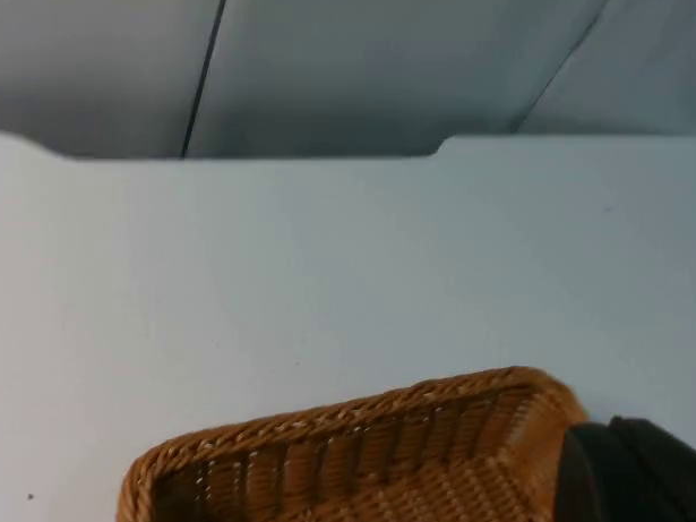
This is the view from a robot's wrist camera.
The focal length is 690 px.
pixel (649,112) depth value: 91 cm
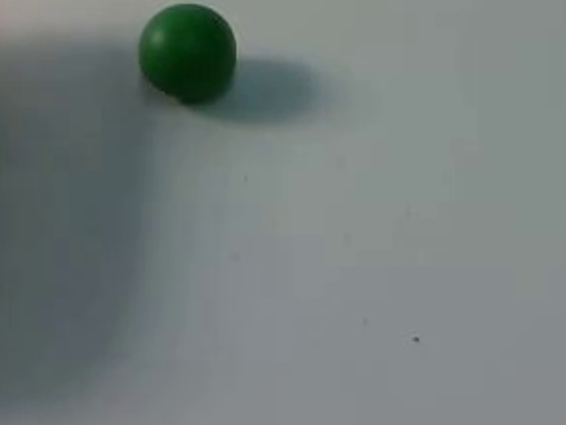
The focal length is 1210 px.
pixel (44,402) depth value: 46 cm
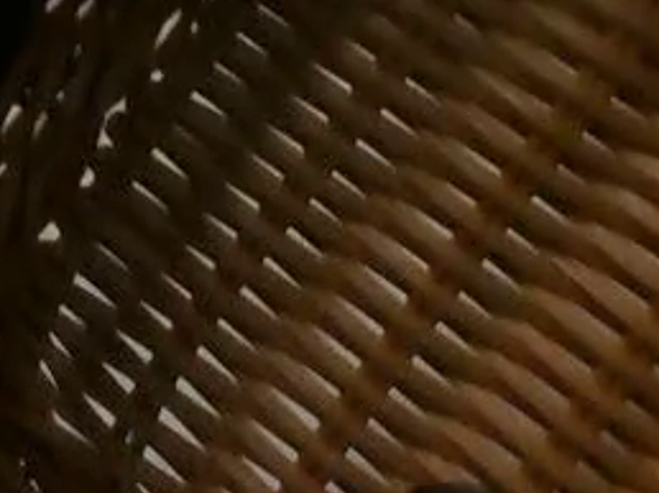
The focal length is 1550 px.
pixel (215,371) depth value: 24 cm
